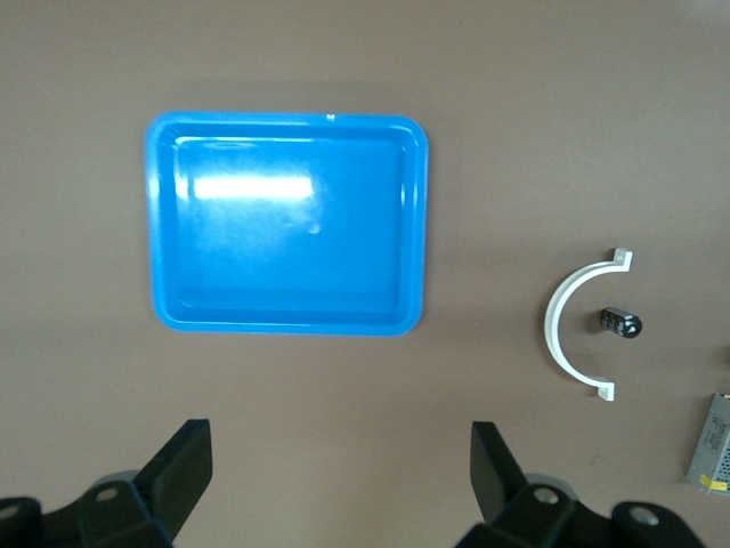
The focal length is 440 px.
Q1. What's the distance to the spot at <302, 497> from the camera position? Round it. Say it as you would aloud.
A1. sixty-two centimetres

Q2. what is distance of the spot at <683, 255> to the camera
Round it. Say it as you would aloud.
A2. fifty-seven centimetres

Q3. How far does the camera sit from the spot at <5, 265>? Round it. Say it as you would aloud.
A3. fifty-six centimetres

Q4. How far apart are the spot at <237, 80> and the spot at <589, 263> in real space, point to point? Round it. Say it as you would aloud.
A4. fifty centimetres

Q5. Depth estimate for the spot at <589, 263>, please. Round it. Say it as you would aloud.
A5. fifty-seven centimetres

